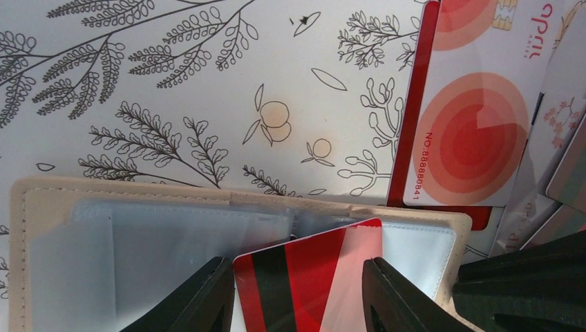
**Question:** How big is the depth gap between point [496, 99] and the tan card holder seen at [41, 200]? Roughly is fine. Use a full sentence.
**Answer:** The range offset of point [496, 99] beyond the tan card holder seen at [41, 200] is 30 mm.

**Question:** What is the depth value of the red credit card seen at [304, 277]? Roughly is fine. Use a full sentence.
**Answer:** Along the camera's viewing axis, the red credit card seen at [304, 277] is 102 mm out.

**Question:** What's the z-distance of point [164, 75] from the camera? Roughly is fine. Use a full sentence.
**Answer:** The estimated depth of point [164, 75] from the camera is 87 mm.

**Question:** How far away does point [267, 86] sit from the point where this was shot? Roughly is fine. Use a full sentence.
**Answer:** From the lens, point [267, 86] is about 95 mm away.

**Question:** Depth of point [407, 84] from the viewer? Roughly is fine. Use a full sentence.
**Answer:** Looking through the camera, point [407, 84] is about 106 mm away.

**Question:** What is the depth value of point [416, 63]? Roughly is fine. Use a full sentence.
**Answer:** The distance between the lens and point [416, 63] is 105 mm.

